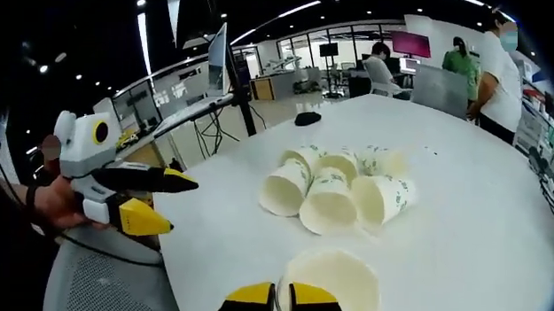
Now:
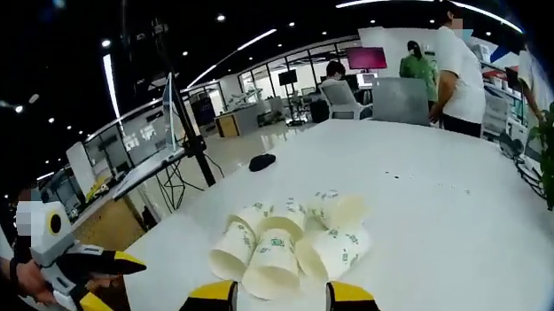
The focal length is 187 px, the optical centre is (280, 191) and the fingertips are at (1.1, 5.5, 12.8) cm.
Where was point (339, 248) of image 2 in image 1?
[394, 189]
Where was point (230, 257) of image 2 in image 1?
[289, 185]
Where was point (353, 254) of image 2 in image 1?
[403, 200]
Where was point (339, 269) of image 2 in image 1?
[393, 209]
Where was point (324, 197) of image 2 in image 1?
[376, 149]
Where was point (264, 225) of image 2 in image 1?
[321, 163]
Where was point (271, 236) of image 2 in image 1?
[329, 172]
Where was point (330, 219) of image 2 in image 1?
[381, 168]
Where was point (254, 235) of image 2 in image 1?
[310, 171]
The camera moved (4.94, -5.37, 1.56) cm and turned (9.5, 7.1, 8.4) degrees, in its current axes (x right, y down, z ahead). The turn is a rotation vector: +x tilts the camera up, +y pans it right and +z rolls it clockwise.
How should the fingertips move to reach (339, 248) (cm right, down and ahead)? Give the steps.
Same point in image 1: (394, 189)
Lens distortion: too large to triangulate
Depth ≈ 20.5 cm
Right of the camera ≈ 7.0 cm
Down from the camera ≈ 6.7 cm
Offset = (right, down, depth) - fingertips = (7.0, 6.7, 20.5) - (1.1, 5.5, 12.8) = (5.9, 1.2, 7.7) cm
Would the fingertips close on that exact spot? no
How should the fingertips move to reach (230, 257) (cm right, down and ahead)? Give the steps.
Same point in image 1: (289, 185)
Lens distortion: too large to triangulate
Depth ≈ 23.5 cm
Right of the camera ≈ -6.7 cm
Down from the camera ≈ 8.9 cm
Offset = (right, down, depth) - fingertips = (-6.7, 8.9, 23.5) - (1.1, 5.5, 12.8) = (-7.8, 3.4, 10.7) cm
Would the fingertips close on that exact spot? no
